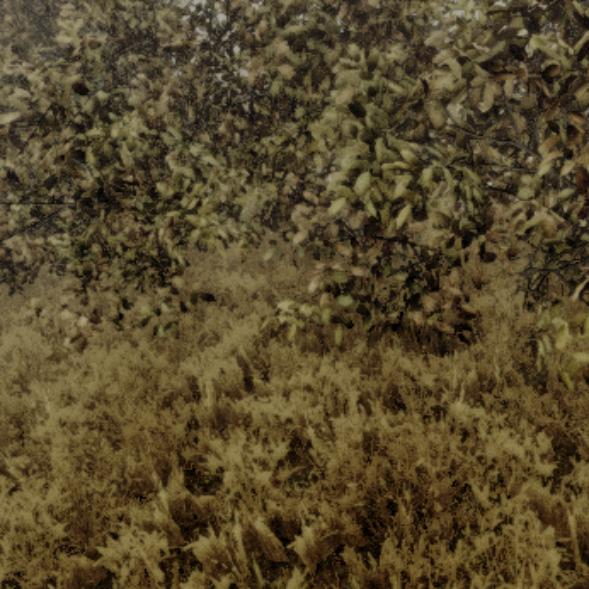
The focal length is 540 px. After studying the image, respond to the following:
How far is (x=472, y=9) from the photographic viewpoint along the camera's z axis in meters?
3.28

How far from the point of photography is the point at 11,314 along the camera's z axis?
635 centimetres

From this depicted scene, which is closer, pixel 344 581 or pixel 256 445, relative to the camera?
pixel 344 581

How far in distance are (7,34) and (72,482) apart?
4718mm

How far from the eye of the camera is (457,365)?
4.14m

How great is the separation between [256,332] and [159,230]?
1.65 meters

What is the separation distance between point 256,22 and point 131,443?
3062 millimetres

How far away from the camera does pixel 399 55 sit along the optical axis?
4034mm

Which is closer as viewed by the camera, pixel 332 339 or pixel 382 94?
pixel 382 94

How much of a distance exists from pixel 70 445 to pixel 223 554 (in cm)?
173

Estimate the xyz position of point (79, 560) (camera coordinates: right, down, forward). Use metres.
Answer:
(-1.30, 1.64, 3.47)

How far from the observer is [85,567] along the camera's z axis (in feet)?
11.2

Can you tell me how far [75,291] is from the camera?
14.4ft

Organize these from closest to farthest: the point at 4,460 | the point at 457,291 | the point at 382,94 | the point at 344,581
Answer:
the point at 344,581 → the point at 382,94 → the point at 457,291 → the point at 4,460

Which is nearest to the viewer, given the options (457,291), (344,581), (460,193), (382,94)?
(344,581)

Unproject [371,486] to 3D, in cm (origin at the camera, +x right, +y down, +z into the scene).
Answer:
(44, 107, 303)

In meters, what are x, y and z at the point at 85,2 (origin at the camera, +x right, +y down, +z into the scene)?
(-1.68, -2.39, 4.59)

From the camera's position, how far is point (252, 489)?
381 cm

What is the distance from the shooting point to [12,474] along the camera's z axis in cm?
420

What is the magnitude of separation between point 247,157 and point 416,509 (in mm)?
3091

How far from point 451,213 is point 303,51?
1.58 metres

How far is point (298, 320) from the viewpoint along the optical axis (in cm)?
512

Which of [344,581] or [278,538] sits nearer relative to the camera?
[344,581]
